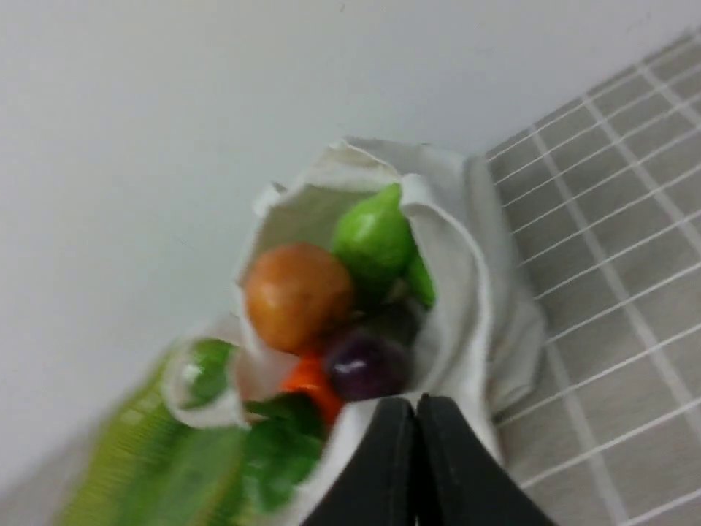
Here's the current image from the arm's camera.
The depth of the spot at pixel (328, 384) is 34.1 cm.
The depth at the spot at pixel (162, 66) is 53.4 cm.
Looking at the spot at pixel (183, 55) and the spot at pixel (366, 185), the one further back is the spot at pixel (183, 55).
Measured from the camera, the spot at pixel (618, 169) is 44.6 cm away.
